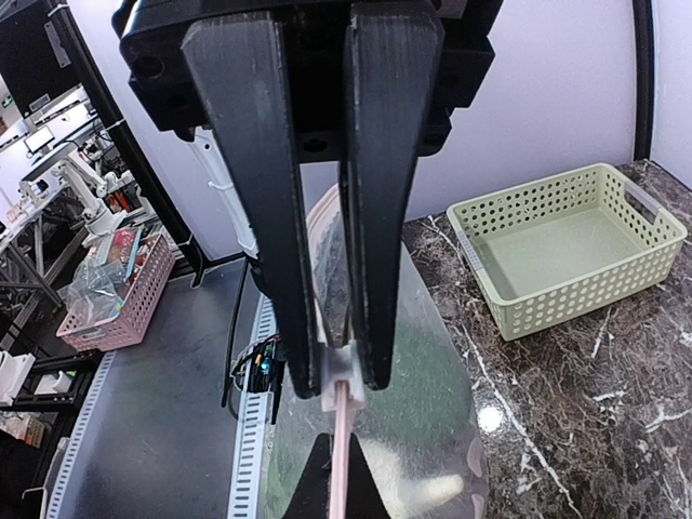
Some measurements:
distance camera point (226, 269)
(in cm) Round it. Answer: 74 centimeters
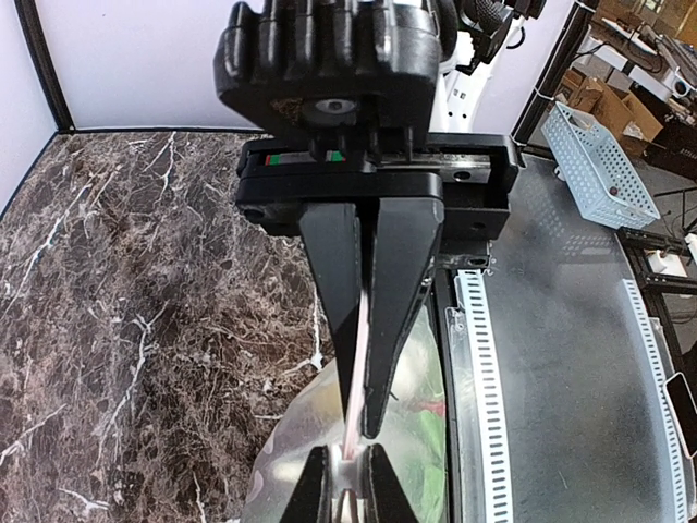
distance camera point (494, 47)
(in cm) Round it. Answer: 19 centimeters
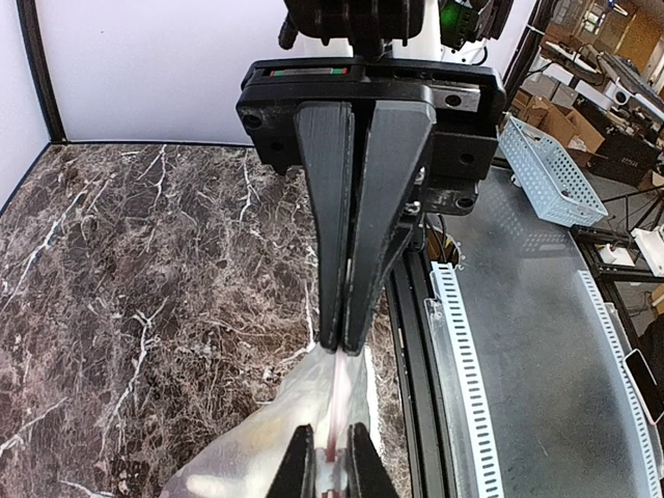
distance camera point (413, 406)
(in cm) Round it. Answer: 41 centimeters
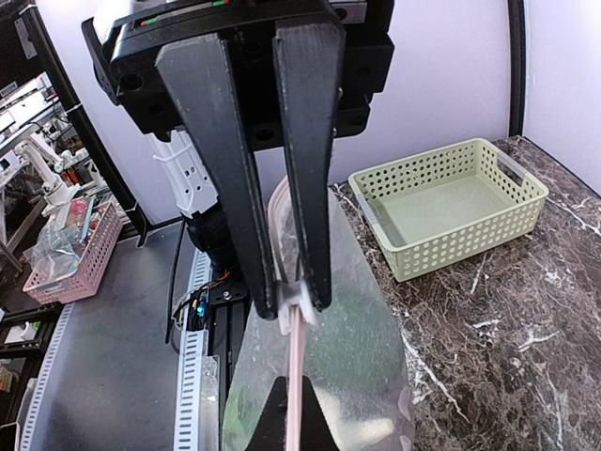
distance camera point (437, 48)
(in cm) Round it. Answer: 57 centimeters
